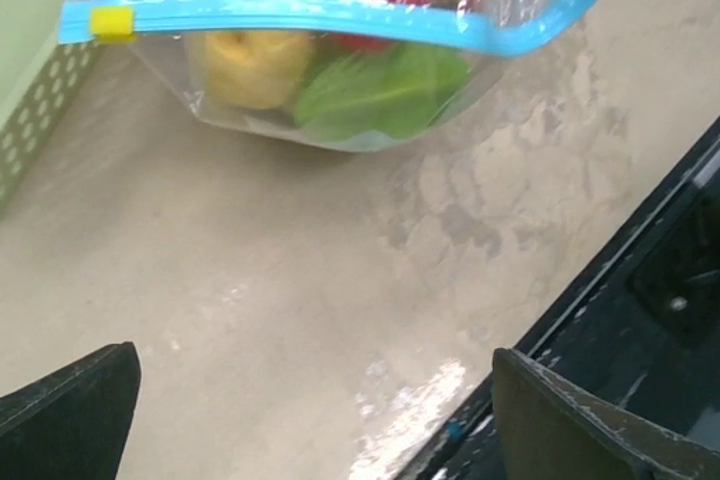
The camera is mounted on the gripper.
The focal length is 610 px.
**Question:** To list the little yellow slider at <111, 23> ahead of the blue strip at <330, 21> when naming things across the image from one edge to the other, which edge, left or right, do you begin at?
**Answer:** left

**Question:** The gripper is over the blue strip at <330, 21> and must go to the little yellow slider at <111, 23>. Which way across the image should it move, left or right?
**Answer:** left

